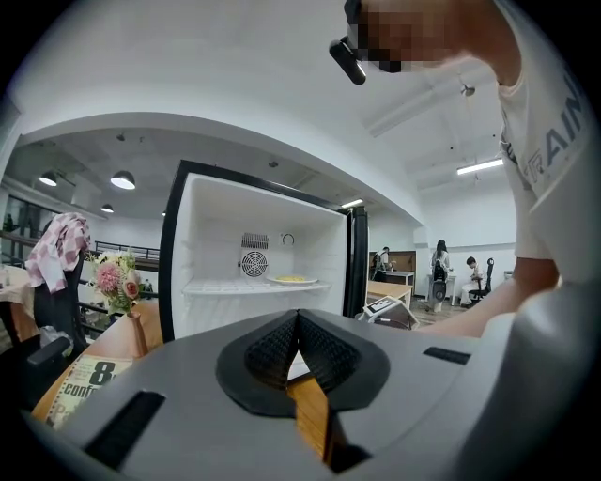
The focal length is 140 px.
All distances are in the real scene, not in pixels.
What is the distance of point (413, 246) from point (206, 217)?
16.552 feet

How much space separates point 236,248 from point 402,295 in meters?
1.674

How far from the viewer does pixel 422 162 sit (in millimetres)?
2483

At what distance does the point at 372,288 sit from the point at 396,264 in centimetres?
335.6

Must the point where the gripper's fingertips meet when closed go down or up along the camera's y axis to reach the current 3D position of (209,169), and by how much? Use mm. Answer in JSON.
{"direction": "up", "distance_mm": 175}

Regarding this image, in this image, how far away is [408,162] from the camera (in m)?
2.610

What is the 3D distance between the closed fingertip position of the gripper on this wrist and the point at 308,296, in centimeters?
37.8

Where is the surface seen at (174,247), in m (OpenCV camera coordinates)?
(-0.182, 0.009, 0.170)

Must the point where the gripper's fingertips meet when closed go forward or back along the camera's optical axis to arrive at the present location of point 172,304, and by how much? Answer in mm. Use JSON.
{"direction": "forward", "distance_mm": 50}

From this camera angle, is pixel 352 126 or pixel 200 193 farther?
pixel 352 126

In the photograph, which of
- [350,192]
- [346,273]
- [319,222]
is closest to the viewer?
[346,273]

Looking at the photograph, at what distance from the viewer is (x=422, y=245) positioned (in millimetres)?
3446

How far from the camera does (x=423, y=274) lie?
333.7cm

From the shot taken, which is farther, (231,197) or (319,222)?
(319,222)

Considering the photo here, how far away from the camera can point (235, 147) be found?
2.154 metres

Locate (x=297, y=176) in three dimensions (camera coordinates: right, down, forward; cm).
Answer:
(-2.0, -152.9, 312.7)

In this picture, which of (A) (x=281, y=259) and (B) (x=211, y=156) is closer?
(A) (x=281, y=259)

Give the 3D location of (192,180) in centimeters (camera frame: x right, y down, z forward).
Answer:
(-16.9, -9.9, 18.8)

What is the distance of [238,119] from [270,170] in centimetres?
195.6

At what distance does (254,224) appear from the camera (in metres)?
0.442

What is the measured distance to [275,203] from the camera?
29.6 centimetres

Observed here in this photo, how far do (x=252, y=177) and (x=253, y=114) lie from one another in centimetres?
141.0

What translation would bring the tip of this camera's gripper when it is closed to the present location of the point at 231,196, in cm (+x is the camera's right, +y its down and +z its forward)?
(-13.8, -14.1, 14.6)

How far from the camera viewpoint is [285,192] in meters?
0.279

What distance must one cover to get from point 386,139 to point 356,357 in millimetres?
3397

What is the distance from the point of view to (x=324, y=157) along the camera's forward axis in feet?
4.785

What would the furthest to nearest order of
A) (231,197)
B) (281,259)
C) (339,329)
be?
(281,259) > (231,197) > (339,329)
